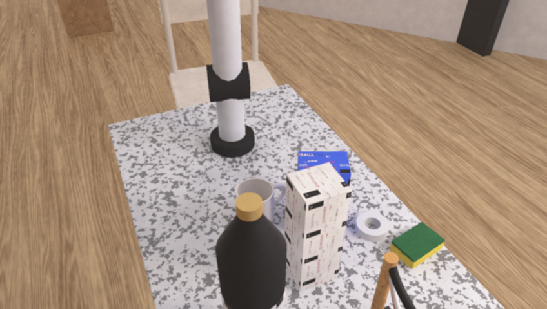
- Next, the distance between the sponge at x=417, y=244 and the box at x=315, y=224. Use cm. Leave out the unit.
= 26
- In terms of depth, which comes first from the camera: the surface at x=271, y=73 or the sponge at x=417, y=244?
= sponge at x=417, y=244
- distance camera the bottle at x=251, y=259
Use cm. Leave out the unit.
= 49
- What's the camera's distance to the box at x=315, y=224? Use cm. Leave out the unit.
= 64
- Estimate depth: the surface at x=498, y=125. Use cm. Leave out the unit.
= 241
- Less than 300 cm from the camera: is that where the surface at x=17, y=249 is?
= Yes
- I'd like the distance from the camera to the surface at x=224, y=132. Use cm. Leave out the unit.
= 101
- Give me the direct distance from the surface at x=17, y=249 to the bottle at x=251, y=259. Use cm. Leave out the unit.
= 161
